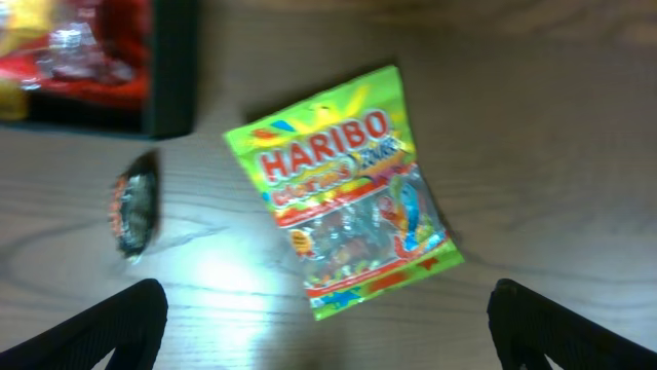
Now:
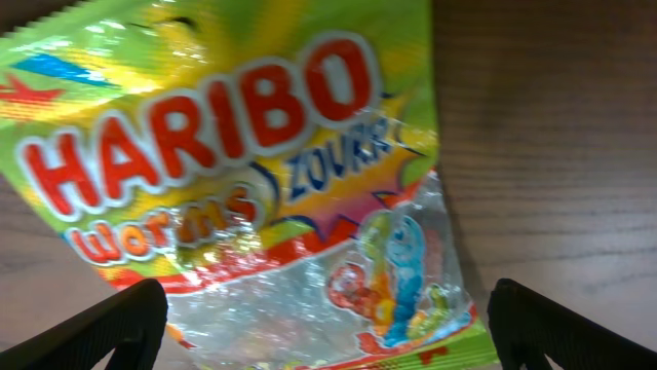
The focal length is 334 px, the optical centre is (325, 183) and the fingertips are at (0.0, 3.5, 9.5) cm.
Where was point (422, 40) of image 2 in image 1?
[403, 110]
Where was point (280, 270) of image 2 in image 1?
[358, 200]
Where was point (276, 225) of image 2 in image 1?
[357, 179]
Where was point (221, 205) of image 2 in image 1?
[337, 171]
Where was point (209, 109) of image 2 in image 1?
[331, 137]
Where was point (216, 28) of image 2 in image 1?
[335, 109]
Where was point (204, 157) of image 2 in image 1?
[330, 153]
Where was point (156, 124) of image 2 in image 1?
[312, 143]
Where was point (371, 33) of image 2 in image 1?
[385, 109]
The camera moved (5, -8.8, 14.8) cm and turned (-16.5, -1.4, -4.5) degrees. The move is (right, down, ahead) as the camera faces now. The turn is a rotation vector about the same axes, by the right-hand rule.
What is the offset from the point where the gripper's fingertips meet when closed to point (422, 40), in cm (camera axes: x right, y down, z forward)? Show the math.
In image 1: (403, 110)
Lens distortion: small
Corrected for the turn = (403, 110) rotated by (16.5, 1.4, 4.5) degrees = (431, 6)
Parallax in y = 6 - 40 = -34 px
Pixels from centre = 6 - 183 = -177 px
Depth = (focal length * move down - pixels from centre * move ahead) / parallax = (334 * (-8.8) - (-177) * 14.8) / (-34) = (-2939.2 - (-2619.6)) / (-34) = -319.6 / (-34) = 9.4 cm
Right of the camera = (x - centre x) * depth / focal length = (422 - 325) * 9.4 / 334 = 2.7 cm
Down from the camera = (y - centre y) * depth / focal length = (40 - 183) * 9.4 / 334 = -4.0 cm
Offset = (right, down, depth) - fingertips = (2.7, -4.0, 9.4) - (0.0, 3.5, 9.5) = (2.7, -7.5, -0.1) cm
Would closing now pinch that exact spot? no
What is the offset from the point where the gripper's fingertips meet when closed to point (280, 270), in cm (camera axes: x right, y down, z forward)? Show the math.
In image 1: (358, 200)
Lens distortion: small
Corrected for the turn = (358, 200) rotated by (16.5, 1.4, 4.5) degrees = (370, 105)
Parallax in y = 105 - 270 = -165 px
Pixels from centre = 105 - 183 = -78 px
Depth = (focal length * move down - pixels from centre * move ahead) / parallax = (334 * (-8.8) - (-78) * 14.8) / (-165) = (-2939.2 - (-1154.4)) / (-165) = -1784.8 / (-165) = 10.8 cm
Right of the camera = (x - centre x) * depth / focal length = (280 - 325) * 10.8 / 334 = -1.5 cm
Down from the camera = (y - centre y) * depth / focal length = (270 - 183) * 10.8 / 334 = 2.8 cm
Offset = (right, down, depth) - fingertips = (-1.5, 2.8, 10.8) - (0.0, 3.5, 9.5) = (-1.5, -0.7, 1.3) cm
Would closing now pinch that exact spot? maybe
